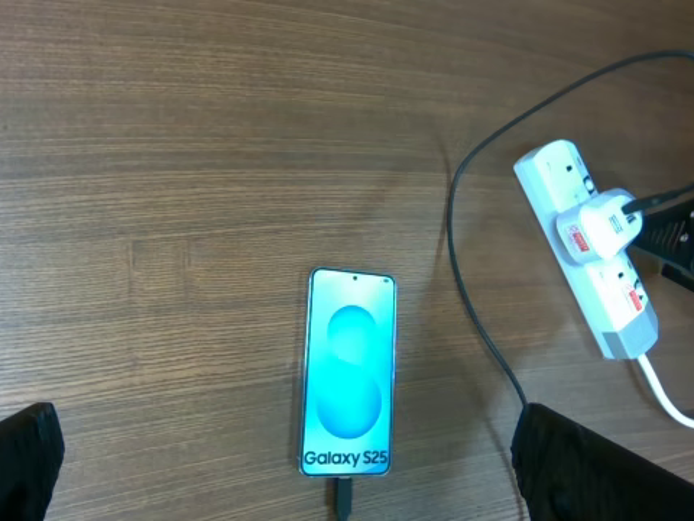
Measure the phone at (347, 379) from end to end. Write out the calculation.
True size ~ 14.5 cm
Endpoints: (344, 475), (352, 271)
Apparent size = sqrt((352 - 344)**2 + (475 - 271)**2) = 204 px
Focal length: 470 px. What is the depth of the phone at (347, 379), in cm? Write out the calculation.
Depth = focal length * true size / apparent size = 470 * 14.5 / 204 = 33.4 cm
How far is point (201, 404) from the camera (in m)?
0.312
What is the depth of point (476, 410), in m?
0.382
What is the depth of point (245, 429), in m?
0.319
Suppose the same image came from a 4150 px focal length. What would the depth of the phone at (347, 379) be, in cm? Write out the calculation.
Depth = focal length * true size / apparent size = 4150 * 14.5 / 204 = 295.0 cm
